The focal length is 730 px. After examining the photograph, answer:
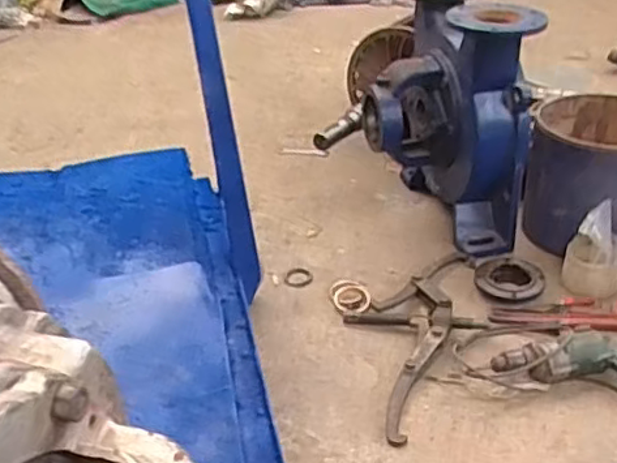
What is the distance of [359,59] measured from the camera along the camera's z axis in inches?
80.77

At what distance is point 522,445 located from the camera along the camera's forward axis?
1.146m

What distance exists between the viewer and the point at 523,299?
4.747ft

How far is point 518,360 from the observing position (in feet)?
4.080

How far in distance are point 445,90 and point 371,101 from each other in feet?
0.578

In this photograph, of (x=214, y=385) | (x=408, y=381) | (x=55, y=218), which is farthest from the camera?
(x=55, y=218)

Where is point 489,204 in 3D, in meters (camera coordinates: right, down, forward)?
(0.404, -0.061, 1.617)

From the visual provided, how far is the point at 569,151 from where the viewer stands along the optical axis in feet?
4.984

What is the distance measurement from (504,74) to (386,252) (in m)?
0.455

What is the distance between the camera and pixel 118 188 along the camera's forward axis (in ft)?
4.866

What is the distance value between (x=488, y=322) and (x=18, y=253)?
856 mm

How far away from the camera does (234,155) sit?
1.288 metres

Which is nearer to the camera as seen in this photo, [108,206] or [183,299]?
[183,299]

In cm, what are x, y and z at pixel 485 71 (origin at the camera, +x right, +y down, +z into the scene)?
(35.4, -31.9, 146.0)

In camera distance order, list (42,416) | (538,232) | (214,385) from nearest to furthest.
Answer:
(42,416), (214,385), (538,232)

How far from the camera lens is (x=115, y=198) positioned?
56.65 inches

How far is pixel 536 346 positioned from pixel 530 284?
0.811 feet

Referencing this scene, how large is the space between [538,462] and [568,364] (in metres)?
0.194

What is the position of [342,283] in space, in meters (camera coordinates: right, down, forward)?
(0.072, 0.110, 1.539)

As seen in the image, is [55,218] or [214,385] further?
[55,218]

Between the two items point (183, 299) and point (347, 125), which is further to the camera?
point (347, 125)

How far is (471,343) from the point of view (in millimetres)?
1360

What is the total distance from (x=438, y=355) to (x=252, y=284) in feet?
1.220
